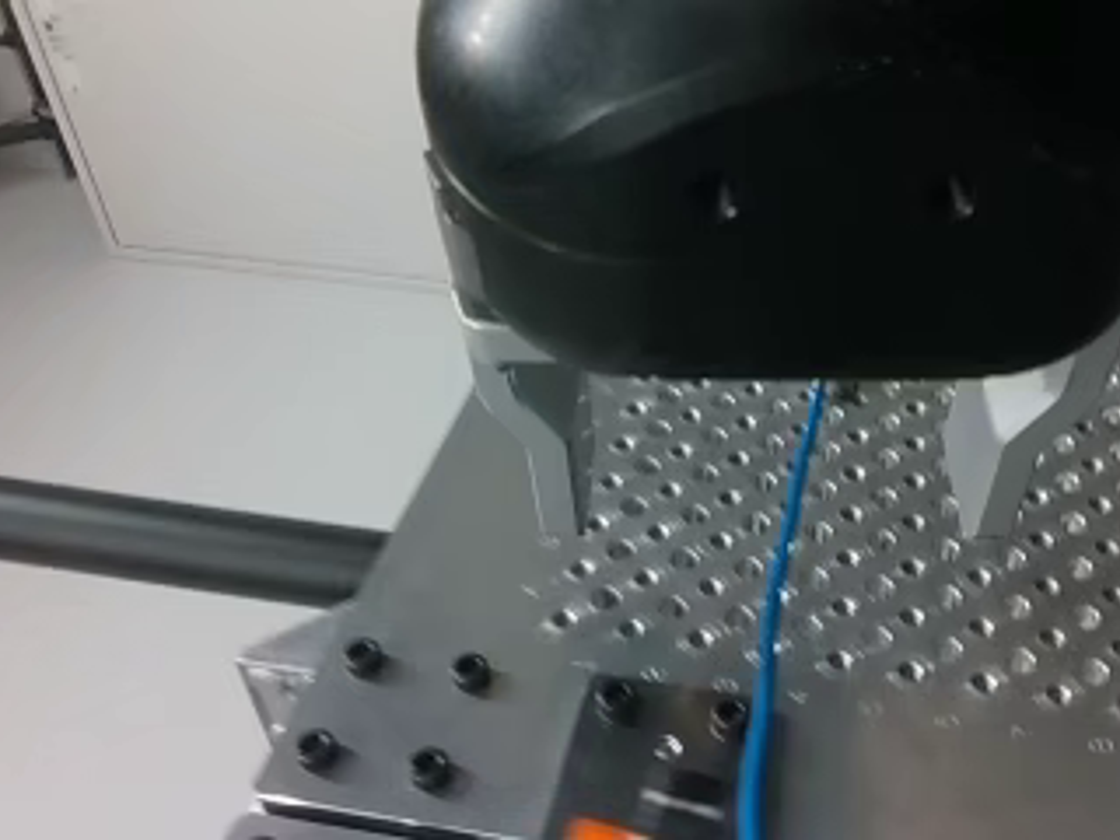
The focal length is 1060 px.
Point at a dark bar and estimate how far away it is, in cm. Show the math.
Location: (134, 533)
Opposite edges: (153, 584), (164, 500)
Size in pixels = sqrt((164 - 153)^2 + (584 - 500)^2) = 85 px
Real size: about 2.9 cm
Depth = focal length * real size / size in pixels = 1060 * 2.9 / 85 = 36.2 cm
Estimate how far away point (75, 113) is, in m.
1.58
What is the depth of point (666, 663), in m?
0.30
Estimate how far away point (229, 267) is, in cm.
172.5
